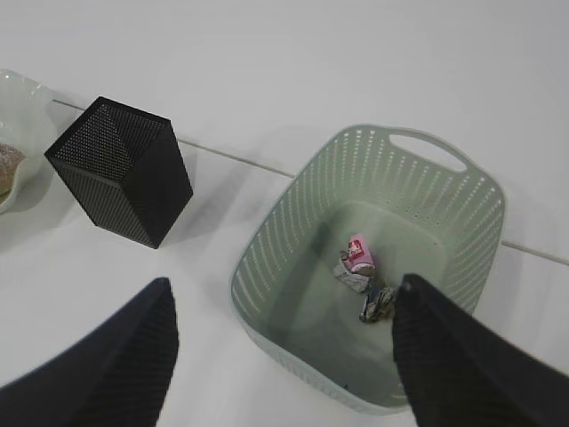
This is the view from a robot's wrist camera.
fingertips to the basket at column 429, row 218 along approach axis (cm): 26.4
sideways offset of the basket at column 429, row 218 from fingertips (cm; count left as positive): -14.4
